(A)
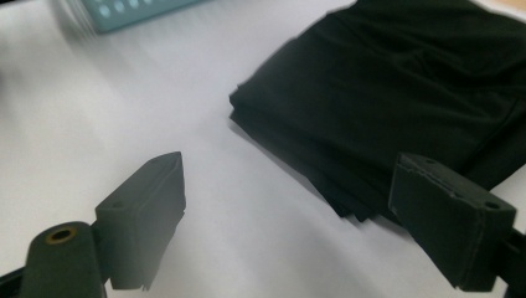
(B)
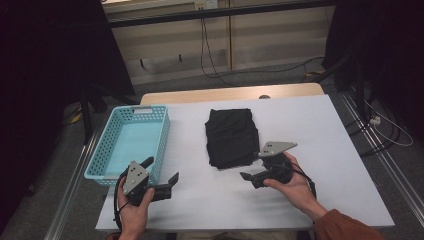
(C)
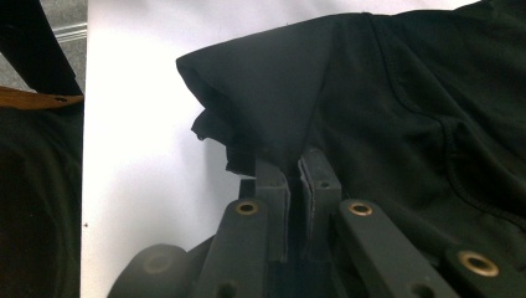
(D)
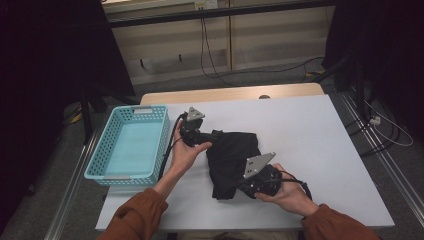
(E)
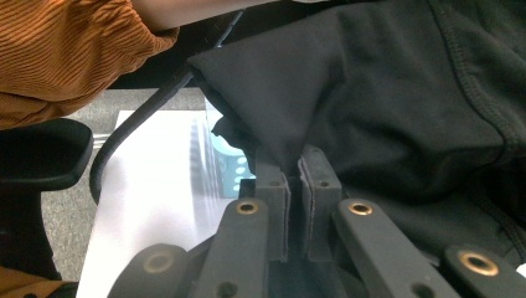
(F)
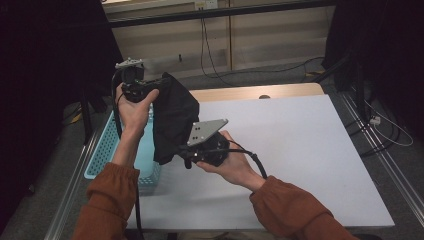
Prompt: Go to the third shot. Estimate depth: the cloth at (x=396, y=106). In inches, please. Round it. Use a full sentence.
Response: The scene depth at the cloth at (x=396, y=106) is 6 inches.

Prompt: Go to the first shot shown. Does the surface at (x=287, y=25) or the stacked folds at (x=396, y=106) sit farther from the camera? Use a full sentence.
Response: Comparing the surface at (x=287, y=25) with the stacked folds at (x=396, y=106), the object at greater depth is the surface at (x=287, y=25).

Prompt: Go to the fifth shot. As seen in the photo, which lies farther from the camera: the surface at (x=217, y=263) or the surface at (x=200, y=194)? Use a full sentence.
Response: Out of the surface at (x=217, y=263) and the surface at (x=200, y=194), the one further from the camera is the surface at (x=200, y=194).

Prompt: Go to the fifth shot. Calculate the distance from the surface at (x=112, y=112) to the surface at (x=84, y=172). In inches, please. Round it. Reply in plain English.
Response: Straight-line distance, the surface at (x=112, y=112) to the surface at (x=84, y=172): 16 inches.

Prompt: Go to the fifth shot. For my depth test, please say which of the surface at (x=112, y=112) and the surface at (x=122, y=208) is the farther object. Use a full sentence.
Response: Of the two, the surface at (x=112, y=112) and the surface at (x=122, y=208), the farther is the surface at (x=112, y=112).

